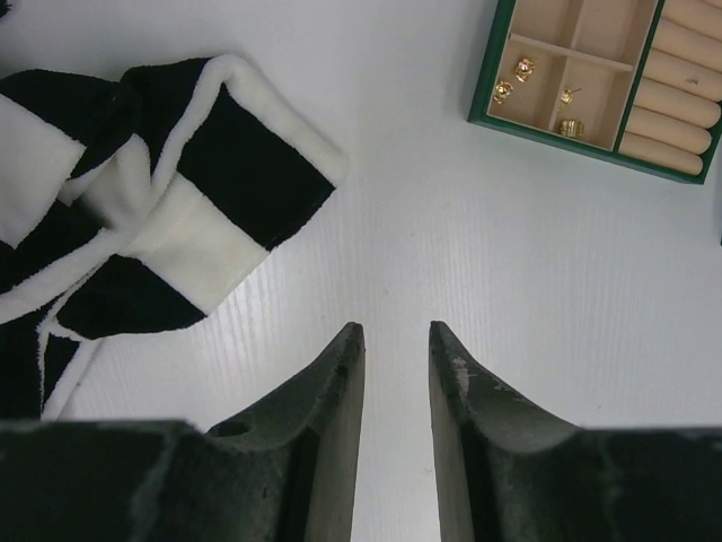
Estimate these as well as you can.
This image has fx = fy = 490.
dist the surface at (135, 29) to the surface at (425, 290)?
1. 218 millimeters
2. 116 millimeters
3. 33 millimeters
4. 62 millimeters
1. 218 millimeters
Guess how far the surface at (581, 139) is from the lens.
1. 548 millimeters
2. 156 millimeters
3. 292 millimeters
3. 292 millimeters
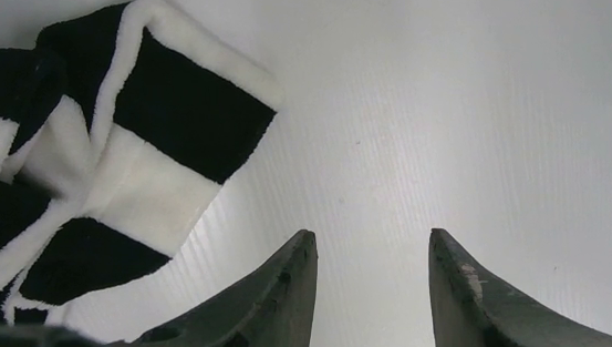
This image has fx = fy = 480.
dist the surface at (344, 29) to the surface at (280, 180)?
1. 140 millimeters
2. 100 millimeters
2. 100 millimeters
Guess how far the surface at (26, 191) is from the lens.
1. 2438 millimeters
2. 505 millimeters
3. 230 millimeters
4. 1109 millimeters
3. 230 millimeters
